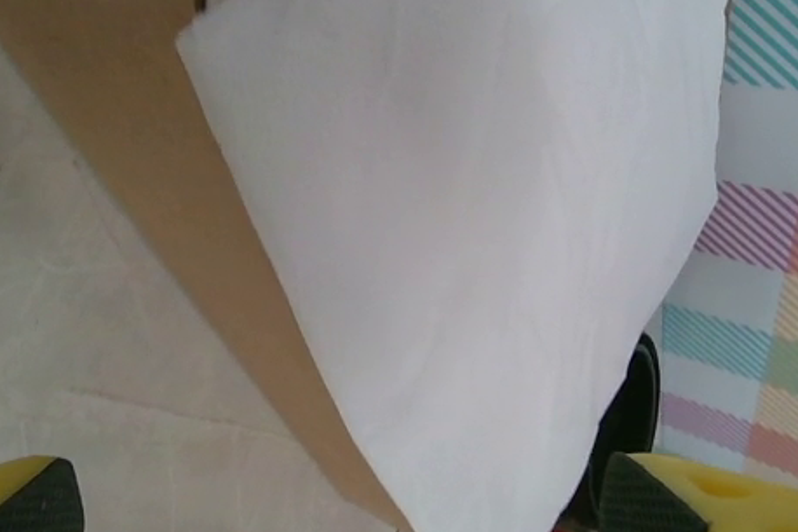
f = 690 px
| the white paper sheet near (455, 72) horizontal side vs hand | right |
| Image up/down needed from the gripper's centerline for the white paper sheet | up |
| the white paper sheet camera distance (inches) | 4 |
